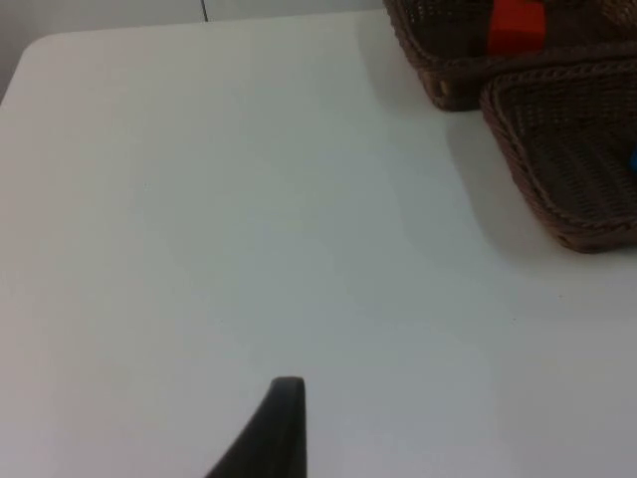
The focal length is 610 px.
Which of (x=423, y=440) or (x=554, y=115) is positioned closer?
(x=423, y=440)

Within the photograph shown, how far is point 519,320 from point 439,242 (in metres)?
0.092

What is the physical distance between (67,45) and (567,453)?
67.3 cm

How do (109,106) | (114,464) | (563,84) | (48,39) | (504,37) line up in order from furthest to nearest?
1. (48,39)
2. (109,106)
3. (504,37)
4. (563,84)
5. (114,464)

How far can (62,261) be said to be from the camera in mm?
511

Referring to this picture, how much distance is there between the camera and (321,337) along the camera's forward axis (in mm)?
456

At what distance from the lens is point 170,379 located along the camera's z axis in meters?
0.437

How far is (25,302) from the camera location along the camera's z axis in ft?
1.591

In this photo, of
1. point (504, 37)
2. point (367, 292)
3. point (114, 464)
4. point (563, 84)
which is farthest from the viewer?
point (504, 37)

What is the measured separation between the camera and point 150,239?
20.62 inches

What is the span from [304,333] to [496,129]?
23.2cm

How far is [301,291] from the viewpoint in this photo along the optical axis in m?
0.483

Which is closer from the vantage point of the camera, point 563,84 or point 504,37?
point 563,84

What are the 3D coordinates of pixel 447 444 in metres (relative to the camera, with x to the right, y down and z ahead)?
(0.082, 0.127, 0.401)

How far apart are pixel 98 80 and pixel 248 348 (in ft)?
1.286

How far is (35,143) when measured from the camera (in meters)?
0.609

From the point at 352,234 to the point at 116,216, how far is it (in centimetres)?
20.9

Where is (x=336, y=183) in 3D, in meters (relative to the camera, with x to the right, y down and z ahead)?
(0.013, -0.061, 0.560)

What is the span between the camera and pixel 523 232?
514 millimetres

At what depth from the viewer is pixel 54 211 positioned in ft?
1.798

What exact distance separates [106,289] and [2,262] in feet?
0.320

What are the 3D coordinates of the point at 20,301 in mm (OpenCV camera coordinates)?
(-238, 40, 486)

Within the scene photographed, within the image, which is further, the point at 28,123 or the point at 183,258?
the point at 28,123
